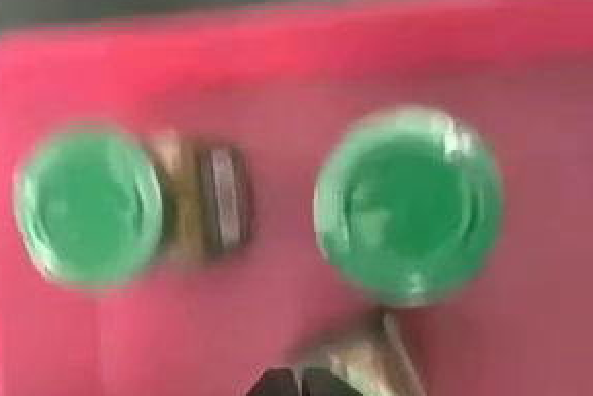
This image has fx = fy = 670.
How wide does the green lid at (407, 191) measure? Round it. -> around 2 inches
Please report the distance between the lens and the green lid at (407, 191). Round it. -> around 6 inches
